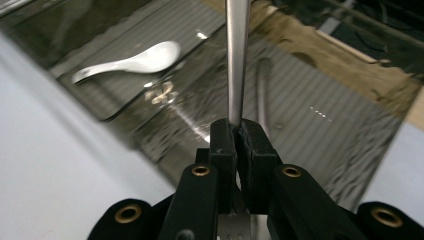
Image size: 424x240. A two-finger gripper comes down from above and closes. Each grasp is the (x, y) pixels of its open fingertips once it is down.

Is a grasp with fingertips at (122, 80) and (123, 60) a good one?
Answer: Yes

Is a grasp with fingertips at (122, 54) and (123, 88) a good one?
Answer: Yes

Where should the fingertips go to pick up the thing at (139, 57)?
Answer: [[124, 86], [127, 54]]

